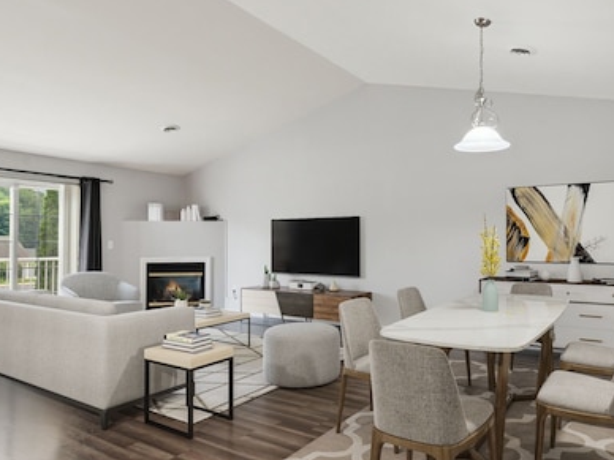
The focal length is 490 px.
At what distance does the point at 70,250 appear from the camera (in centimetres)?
740

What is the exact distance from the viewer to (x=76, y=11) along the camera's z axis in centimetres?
389

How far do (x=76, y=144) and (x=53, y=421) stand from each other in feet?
13.5

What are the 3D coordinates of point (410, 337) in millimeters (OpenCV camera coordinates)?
(526, 542, 2399)

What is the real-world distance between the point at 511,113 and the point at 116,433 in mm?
4754

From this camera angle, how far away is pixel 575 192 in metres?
4.81

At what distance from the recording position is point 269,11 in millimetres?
3886

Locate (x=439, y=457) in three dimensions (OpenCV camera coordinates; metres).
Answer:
(0.53, 0.91, 1.88)

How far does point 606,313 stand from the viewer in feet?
14.1

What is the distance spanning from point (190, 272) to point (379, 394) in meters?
6.12

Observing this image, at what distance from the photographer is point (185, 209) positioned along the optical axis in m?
8.06

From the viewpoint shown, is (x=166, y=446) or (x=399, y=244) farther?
(x=399, y=244)

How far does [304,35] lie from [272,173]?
3148 millimetres

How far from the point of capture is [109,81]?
16.5 feet

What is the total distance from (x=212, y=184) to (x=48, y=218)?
235 centimetres

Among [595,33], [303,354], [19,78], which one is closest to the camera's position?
[595,33]

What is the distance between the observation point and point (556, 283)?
4565 millimetres

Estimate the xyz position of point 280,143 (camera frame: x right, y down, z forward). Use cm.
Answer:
(-35, -126, 722)

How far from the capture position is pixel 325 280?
681cm

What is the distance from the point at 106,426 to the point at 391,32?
11.5ft

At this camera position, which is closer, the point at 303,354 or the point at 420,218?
the point at 303,354

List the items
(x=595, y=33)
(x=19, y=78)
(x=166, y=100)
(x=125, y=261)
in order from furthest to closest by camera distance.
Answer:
1. (x=125, y=261)
2. (x=166, y=100)
3. (x=19, y=78)
4. (x=595, y=33)
